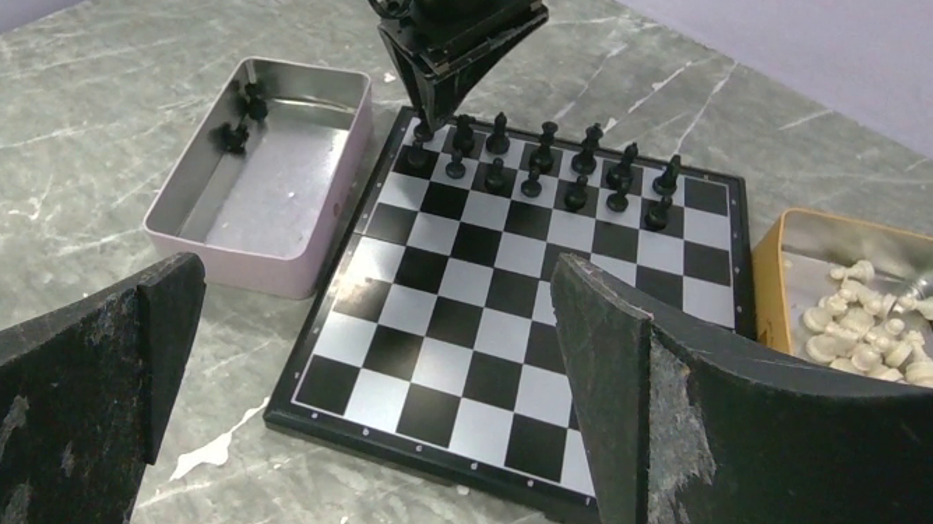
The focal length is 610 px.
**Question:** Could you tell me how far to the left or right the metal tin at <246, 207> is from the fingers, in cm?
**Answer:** left by 11.4

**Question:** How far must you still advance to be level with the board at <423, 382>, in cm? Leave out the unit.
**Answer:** 6.8

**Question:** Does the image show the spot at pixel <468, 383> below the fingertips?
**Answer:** yes

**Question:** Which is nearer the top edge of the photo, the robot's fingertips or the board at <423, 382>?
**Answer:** the robot's fingertips

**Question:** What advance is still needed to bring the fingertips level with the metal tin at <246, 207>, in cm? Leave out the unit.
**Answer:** 21.3

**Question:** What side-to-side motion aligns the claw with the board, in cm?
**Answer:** right by 2.0

